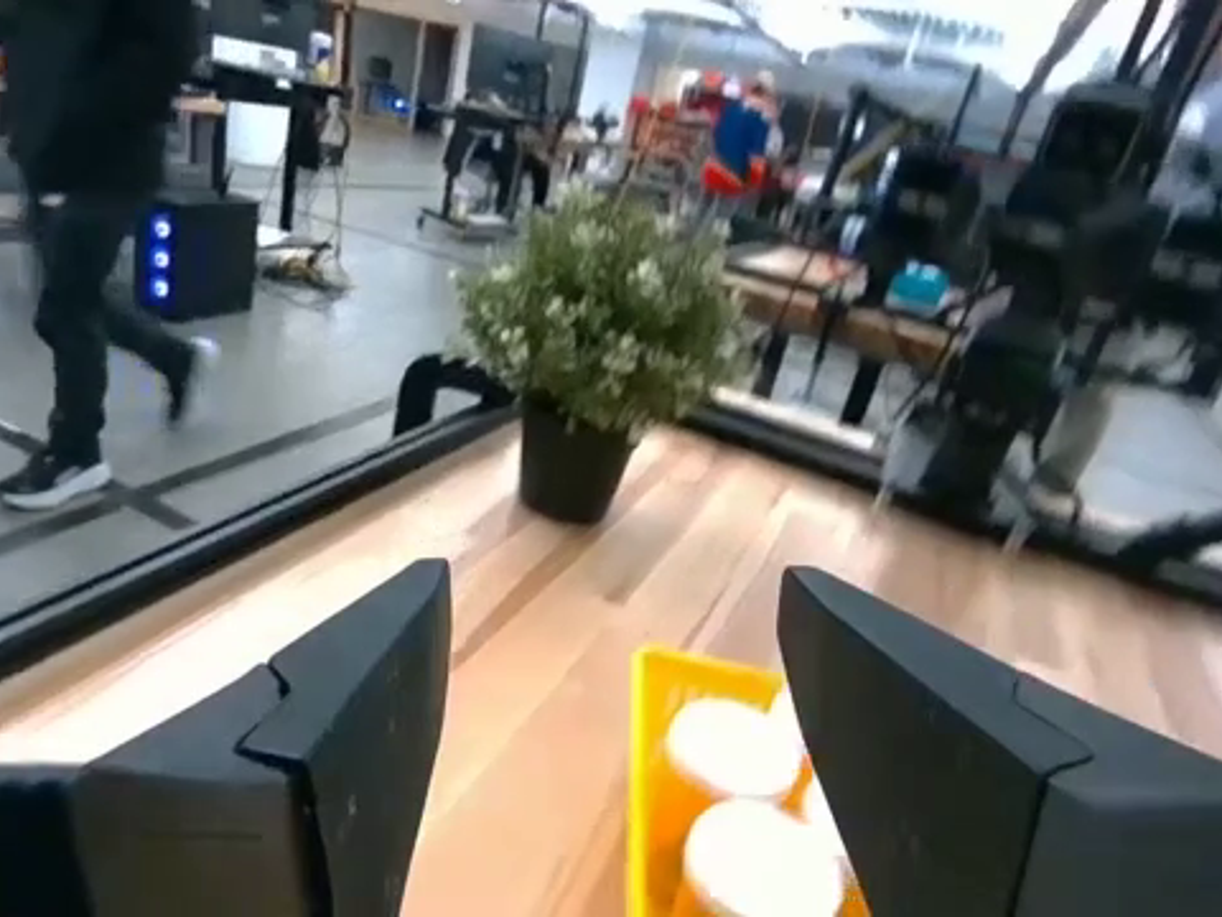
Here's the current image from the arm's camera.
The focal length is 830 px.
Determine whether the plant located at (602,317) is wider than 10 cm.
Yes.
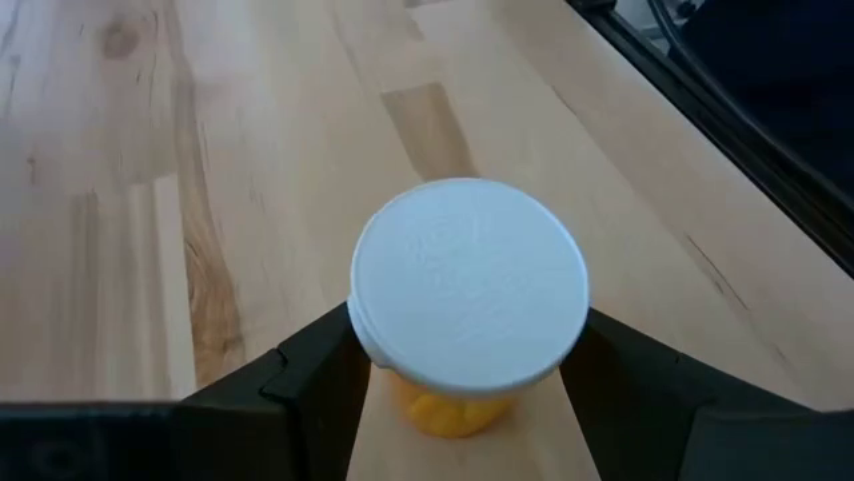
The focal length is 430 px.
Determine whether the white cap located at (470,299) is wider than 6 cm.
No.
